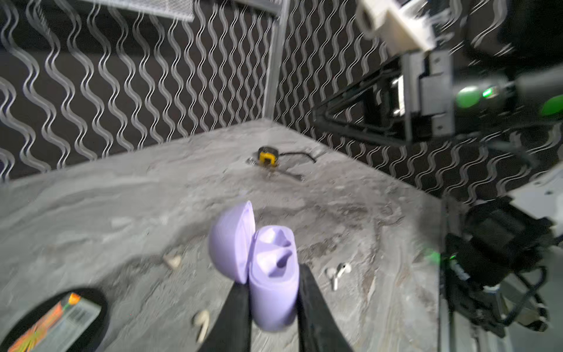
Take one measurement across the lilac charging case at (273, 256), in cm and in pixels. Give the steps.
Real size ≈ 2.6 cm
Endpoints: (238, 282), (294, 241)
Size in pixels = √((294 − 238)² + (282 − 241)²) = 69 px
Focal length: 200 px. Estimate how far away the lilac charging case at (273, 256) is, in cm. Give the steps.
Depth = focal length × real size ÷ size in pixels = 200 × 2.6 ÷ 69 = 7.5 cm
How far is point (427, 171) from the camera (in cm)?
62.1
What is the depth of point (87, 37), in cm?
41.8
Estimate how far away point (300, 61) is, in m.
0.800
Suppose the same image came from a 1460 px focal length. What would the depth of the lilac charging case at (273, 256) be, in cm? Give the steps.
Depth = focal length × real size ÷ size in pixels = 1460 × 2.6 ÷ 69 = 55.0 cm
